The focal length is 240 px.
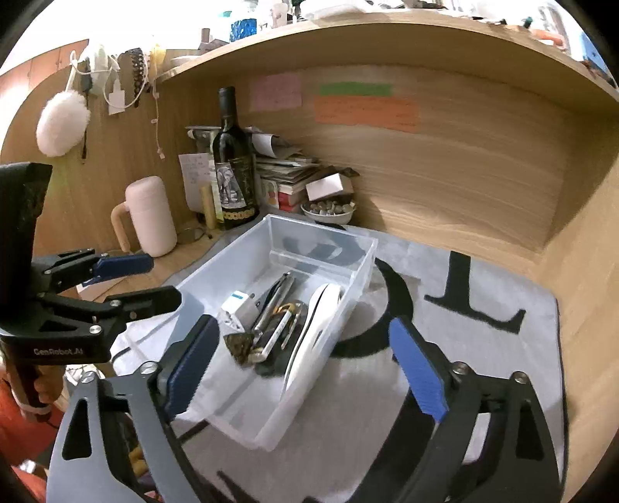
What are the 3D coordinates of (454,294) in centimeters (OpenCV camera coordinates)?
(22.1, 5.5, 29.9)

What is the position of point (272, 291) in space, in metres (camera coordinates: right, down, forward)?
(-0.039, 0.044, 0.300)

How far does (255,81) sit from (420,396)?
0.628 meters

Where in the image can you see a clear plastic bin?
(248, 418)

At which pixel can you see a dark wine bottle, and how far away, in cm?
[232, 166], 37.2 cm

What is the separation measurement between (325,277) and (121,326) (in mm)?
277

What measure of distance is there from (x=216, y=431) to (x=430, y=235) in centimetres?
48.0

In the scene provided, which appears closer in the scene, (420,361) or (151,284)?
(420,361)

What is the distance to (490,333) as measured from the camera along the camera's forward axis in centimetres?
23.2

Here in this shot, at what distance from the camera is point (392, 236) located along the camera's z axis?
42.8 centimetres

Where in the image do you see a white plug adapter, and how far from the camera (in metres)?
[238,307], 0.246 metres

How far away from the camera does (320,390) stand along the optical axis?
0.205m

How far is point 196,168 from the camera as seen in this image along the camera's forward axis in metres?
0.469

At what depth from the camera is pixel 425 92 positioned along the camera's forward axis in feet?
1.003

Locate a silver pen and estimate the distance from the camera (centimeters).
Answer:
[274, 298], 29.0 centimeters

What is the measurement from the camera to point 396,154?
0.400 meters

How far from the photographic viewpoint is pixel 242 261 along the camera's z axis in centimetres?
31.2

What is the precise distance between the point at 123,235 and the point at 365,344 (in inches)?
17.78

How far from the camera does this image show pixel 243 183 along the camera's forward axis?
15.59 inches

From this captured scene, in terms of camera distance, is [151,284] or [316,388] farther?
[151,284]

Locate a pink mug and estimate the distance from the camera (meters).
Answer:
(149, 217), 0.374 meters

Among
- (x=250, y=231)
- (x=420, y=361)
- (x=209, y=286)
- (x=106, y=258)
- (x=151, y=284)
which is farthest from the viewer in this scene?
(x=151, y=284)
